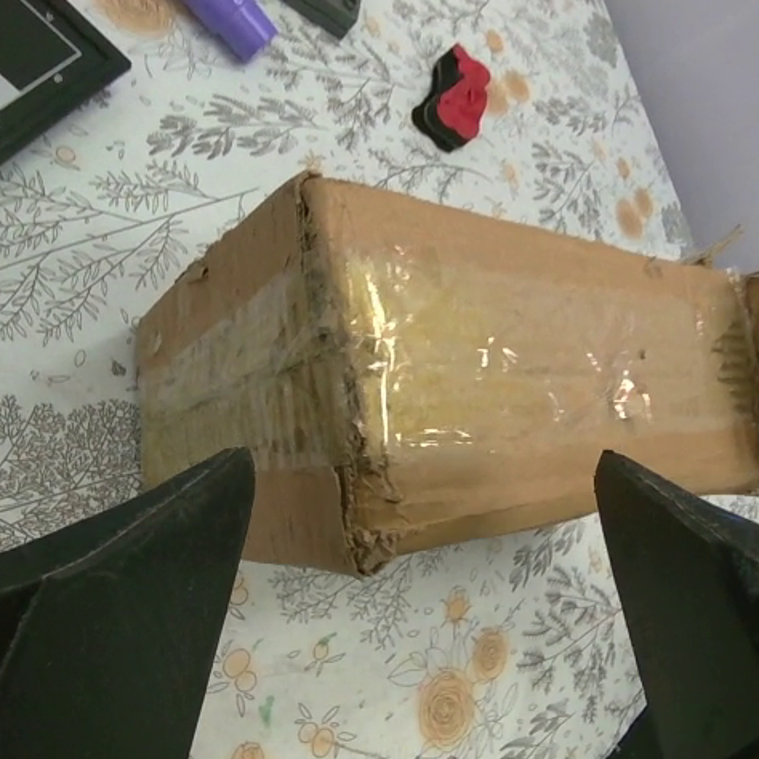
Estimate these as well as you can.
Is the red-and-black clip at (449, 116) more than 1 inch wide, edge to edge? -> yes
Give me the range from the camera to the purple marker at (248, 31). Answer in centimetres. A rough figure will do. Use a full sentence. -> From the lens, the purple marker at (248, 31) is about 33 centimetres away.
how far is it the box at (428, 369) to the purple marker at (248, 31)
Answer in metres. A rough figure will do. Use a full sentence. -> The segment joining the box at (428, 369) and the purple marker at (248, 31) has a length of 0.27 metres.
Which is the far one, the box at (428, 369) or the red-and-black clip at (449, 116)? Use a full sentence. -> Comparing how far the box at (428, 369) and the red-and-black clip at (449, 116) are from the camera, the farther is the red-and-black clip.
